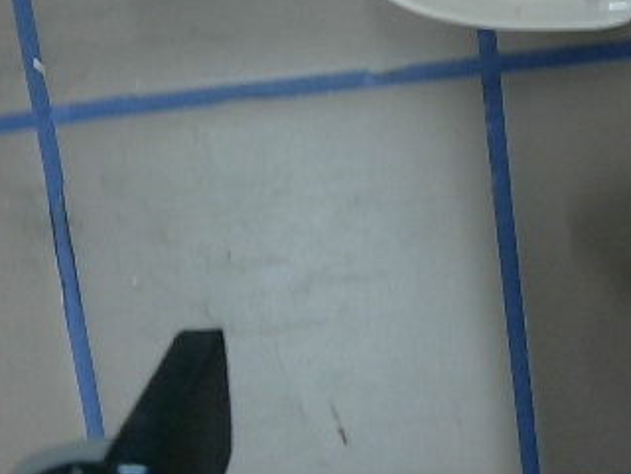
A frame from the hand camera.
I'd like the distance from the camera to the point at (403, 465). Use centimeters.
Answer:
50.5 centimeters
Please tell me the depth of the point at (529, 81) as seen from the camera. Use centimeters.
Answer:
46.5 centimeters
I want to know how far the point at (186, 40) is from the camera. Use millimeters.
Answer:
490 millimeters
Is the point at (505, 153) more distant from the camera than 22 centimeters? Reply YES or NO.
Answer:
YES
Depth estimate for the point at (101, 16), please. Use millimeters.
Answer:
490 millimeters
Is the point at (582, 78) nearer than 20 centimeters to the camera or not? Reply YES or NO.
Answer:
NO
